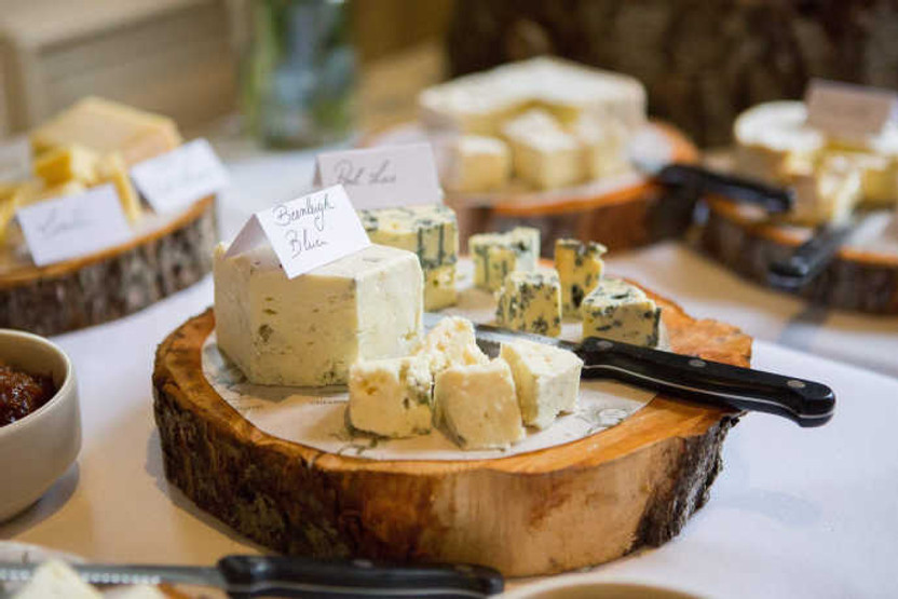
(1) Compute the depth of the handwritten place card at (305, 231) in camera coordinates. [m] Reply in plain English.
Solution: Measured from the camera, the handwritten place card at (305, 231) is 0.768 metres away.
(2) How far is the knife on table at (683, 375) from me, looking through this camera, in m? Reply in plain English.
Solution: The knife on table at (683, 375) is at a depth of 0.768 metres.
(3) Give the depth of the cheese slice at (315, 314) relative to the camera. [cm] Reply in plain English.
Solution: From the lens, the cheese slice at (315, 314) is about 76.8 centimetres away.
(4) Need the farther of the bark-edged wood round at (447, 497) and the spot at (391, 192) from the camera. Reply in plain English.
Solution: Between the bark-edged wood round at (447, 497) and the spot at (391, 192), the one lying at greater depth is the spot at (391, 192).
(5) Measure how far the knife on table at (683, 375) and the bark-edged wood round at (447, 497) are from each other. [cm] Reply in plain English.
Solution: Straight-line distance, the knife on table at (683, 375) to the bark-edged wood round at (447, 497): 13.9 centimetres.
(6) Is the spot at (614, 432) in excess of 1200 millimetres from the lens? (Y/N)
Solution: N.
